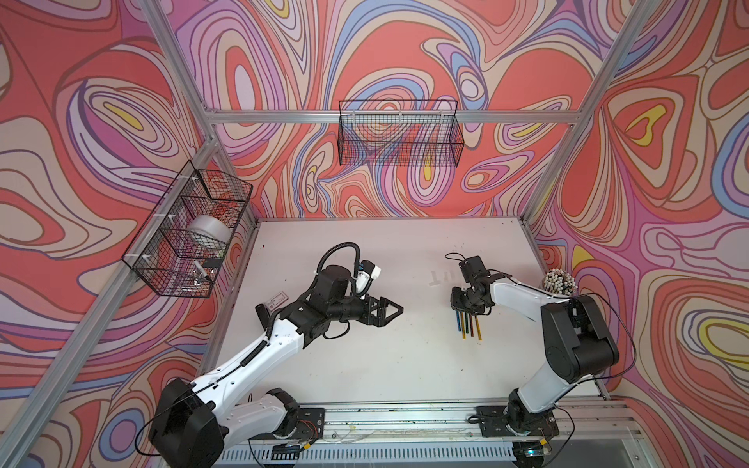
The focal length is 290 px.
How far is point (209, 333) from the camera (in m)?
0.953
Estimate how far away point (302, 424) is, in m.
0.741
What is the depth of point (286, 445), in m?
0.715
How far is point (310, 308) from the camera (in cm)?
58.1
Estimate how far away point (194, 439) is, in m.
0.385
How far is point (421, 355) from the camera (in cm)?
87.3
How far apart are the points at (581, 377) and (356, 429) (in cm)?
54.5
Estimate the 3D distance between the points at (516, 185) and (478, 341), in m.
0.646
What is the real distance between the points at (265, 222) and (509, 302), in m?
1.021
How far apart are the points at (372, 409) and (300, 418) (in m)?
0.192
